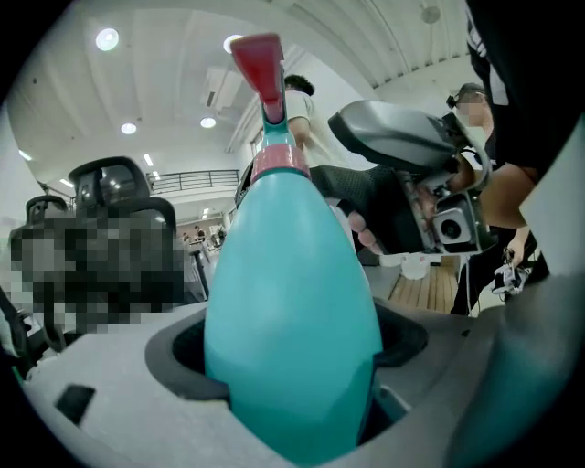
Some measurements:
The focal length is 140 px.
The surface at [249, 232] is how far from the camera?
0.073 m
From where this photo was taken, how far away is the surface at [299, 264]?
0.061 m
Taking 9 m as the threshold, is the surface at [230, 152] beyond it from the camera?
no
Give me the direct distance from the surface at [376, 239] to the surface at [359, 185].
0.051 m
